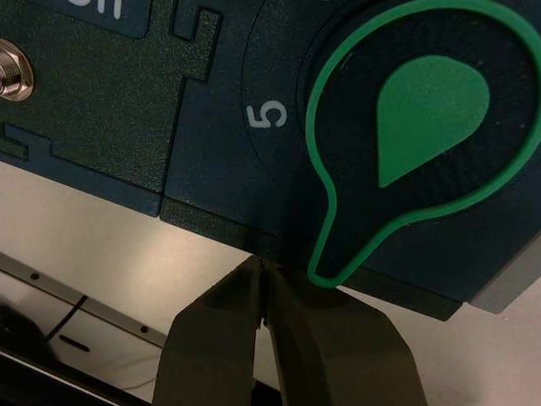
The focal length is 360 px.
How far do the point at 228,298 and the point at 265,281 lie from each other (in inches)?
1.14

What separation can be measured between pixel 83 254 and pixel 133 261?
1.54 inches

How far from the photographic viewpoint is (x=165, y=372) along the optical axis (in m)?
0.068

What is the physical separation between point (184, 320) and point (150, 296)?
201 millimetres

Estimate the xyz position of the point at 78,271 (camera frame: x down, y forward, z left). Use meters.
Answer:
(0.052, 0.261, 0.146)

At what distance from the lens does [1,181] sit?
0.741 feet

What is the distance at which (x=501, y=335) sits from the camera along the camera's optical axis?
0.232 metres

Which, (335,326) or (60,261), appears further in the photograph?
(60,261)

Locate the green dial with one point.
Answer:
(425,126)

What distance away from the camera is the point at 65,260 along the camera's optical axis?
25.6 cm

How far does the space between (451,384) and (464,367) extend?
21 millimetres

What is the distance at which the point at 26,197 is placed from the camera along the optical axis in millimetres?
230

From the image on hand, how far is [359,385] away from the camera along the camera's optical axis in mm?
71

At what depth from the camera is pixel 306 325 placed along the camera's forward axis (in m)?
0.081

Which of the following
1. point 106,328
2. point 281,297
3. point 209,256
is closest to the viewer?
point 281,297

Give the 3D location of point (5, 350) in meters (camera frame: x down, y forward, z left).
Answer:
(0.141, 0.320, 0.251)

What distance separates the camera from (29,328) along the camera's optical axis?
0.452 meters

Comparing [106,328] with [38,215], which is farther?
[106,328]
